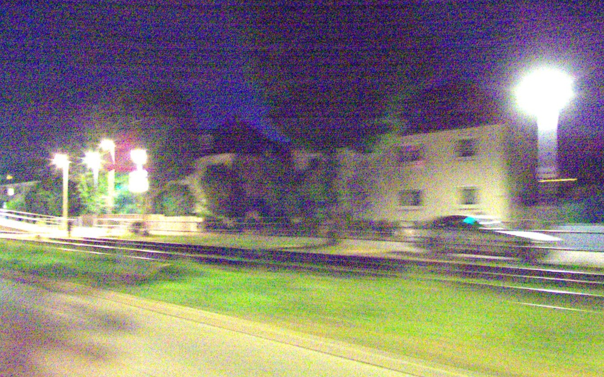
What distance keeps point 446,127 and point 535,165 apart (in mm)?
10507

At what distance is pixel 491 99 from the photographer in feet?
103

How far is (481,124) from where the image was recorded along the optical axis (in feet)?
91.2

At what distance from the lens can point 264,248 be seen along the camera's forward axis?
17795 millimetres

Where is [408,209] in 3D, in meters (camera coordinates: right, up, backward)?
(6.99, -1.34, -30.35)

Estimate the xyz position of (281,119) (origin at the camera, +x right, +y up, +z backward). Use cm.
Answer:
(-87, 282, -1898)

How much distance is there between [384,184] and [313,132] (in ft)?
48.4

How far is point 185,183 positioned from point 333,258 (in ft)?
105

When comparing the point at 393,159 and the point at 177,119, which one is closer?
the point at 393,159

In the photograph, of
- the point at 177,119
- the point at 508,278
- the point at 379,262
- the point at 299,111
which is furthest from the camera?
the point at 177,119

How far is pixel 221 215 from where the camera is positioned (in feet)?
108

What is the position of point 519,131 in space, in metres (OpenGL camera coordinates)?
(14.16, 3.61, -30.44)

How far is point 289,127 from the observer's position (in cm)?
1861

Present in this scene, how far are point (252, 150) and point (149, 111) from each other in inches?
464

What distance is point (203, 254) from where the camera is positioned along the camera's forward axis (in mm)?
15493

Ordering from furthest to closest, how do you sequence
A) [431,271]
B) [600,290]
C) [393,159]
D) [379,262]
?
[393,159]
[379,262]
[431,271]
[600,290]

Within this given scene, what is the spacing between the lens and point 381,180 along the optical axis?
31475mm

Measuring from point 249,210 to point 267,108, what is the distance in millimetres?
15605

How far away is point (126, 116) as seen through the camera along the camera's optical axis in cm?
3388

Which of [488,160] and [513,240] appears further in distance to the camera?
[488,160]

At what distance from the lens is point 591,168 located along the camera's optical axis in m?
60.3

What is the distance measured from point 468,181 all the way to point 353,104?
1377 cm

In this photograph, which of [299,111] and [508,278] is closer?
[508,278]
